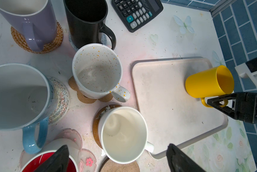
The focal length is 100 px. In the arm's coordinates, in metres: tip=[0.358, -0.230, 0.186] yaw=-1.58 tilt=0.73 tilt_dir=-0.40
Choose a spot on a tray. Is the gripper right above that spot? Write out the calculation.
Tray: at (163, 85)
Going straight down, the gripper lands at: (103, 134)
Offset right in the picture ≈ 0.231 m
Offset up in the picture ≈ 0.113 m
Picture right, in the arm's axes = (cos(yaw), sin(yaw)) = (cos(-1.58), sin(-1.58)) = (-0.009, -1.000)
Picture up, in the arm's axes = (-sin(yaw), cos(yaw)) = (1.000, -0.009)
Move = offset right × picture right + offset up × picture up = 0.231 × (-0.009, -1.000) + 0.113 × (1.000, -0.009) = (0.111, -0.232) m
Target = tip + move = (0.358, -0.230) + (0.111, -0.232) = (0.469, -0.462) m
Distance to move = √(0.111² + (-0.232)²) = 0.257 m
Lined up (within 0.02 m)? 0.257 ≥ 0.02, so no
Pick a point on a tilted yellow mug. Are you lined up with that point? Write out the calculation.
Tilted yellow mug: at (207, 82)
Going straight down, the gripper lands at: (103, 134)
Offset right in the picture ≈ 0.317 m
Offset up in the picture ≈ 0.110 m
Picture right, in the arm's axes = (cos(yaw), sin(yaw)) = (cos(-1.58), sin(-1.58)) = (-0.009, -1.000)
Picture up, in the arm's axes = (-sin(yaw), cos(yaw)) = (1.000, -0.009)
Move = offset right × picture right + offset up × picture up = 0.317 × (-0.009, -1.000) + 0.110 × (1.000, -0.009) = (0.107, -0.318) m
Target = tip + move = (0.358, -0.230) + (0.107, -0.318) = (0.465, -0.548) m
Distance to move = √(0.107² + (-0.318)²) = 0.336 m
Lined up (within 0.02 m)? 0.336 ≥ 0.02, so no
